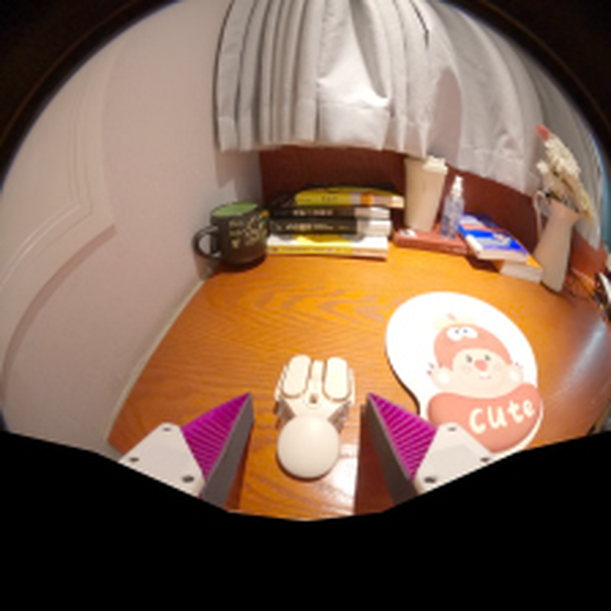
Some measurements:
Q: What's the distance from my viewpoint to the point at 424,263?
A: The point at 424,263 lies at roughly 38.9 cm from the camera.
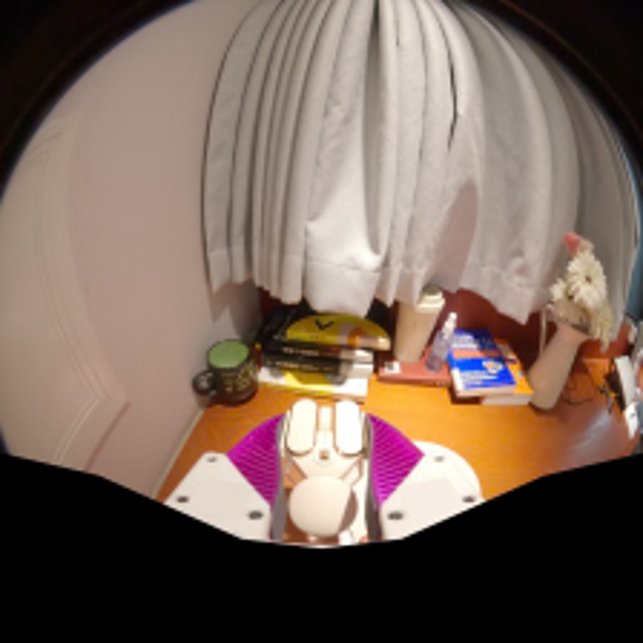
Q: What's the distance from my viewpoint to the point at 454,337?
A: The point at 454,337 lies at roughly 56.1 cm from the camera.
